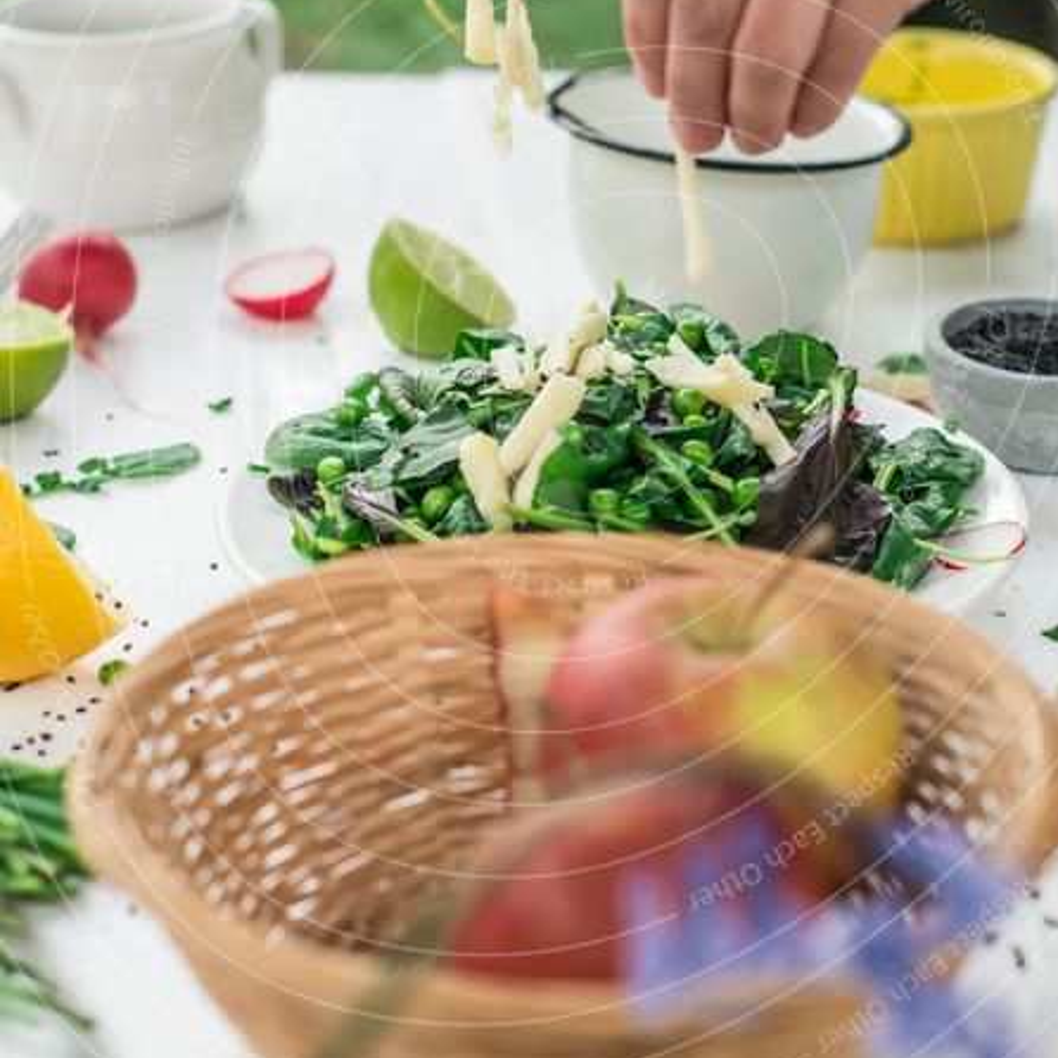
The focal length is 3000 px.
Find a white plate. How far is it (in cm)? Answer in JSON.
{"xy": [945, 589], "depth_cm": 82.7}
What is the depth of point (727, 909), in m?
0.70
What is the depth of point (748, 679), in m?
0.72
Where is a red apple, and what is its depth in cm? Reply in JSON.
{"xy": [591, 864], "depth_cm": 67.8}
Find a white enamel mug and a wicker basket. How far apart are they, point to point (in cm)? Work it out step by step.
White enamel mug: pixel (741, 198), depth ≈ 98.5 cm
Wicker basket: pixel (392, 805), depth ≈ 74.9 cm
Offset across the image ≈ 19.4 cm
Depth offset = 98.5 - 74.9 = 23.6 cm
Straight-line distance = sqrt(offset across the image^2 + depth offset^2) = sqrt(19.4^2 + 23.6^2) = 30.6 cm
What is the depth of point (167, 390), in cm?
99.8
